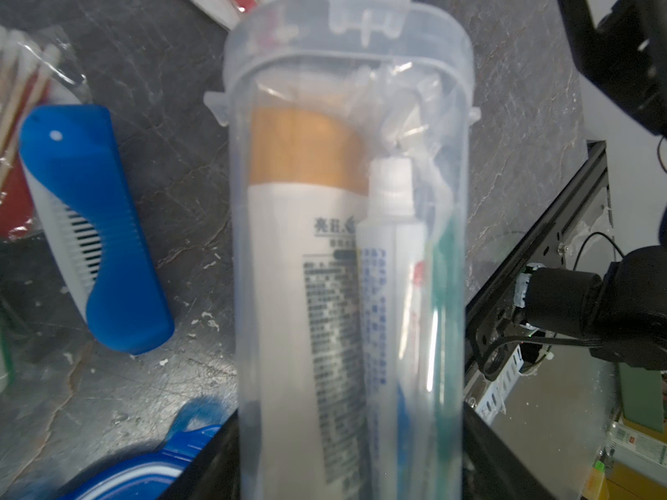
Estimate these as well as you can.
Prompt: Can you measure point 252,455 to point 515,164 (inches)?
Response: 13.6 inches.

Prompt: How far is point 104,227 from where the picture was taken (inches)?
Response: 4.7 inches.

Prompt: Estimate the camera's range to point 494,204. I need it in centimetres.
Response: 27.8 centimetres.

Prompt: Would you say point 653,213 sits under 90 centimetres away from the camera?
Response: Yes.

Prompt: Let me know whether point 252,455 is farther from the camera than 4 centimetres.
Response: Yes.

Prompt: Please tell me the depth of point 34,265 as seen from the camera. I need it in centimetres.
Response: 11.8 centimetres.

